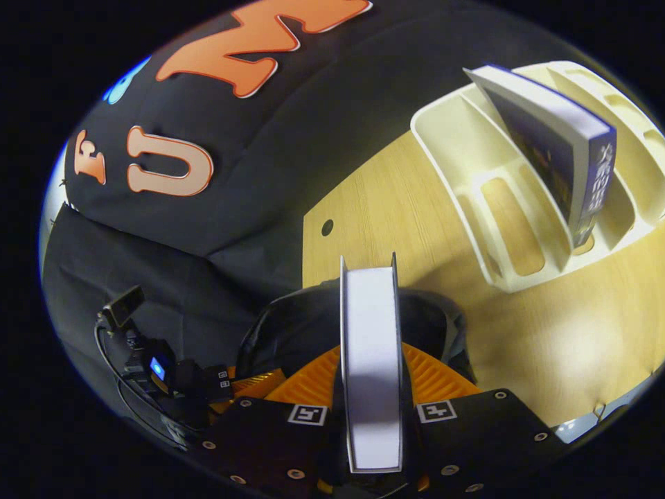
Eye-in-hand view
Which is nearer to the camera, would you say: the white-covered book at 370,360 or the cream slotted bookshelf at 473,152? That's the white-covered book.
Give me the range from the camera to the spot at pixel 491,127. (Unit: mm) Approximately 204 millimetres.
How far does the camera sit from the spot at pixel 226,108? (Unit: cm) Somewhere near 34.8 centimetres.
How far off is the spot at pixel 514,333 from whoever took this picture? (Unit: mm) 211 millimetres or so.
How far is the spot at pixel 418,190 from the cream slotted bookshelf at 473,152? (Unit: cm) 16.3 centimetres or so.
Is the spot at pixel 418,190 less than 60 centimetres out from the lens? yes
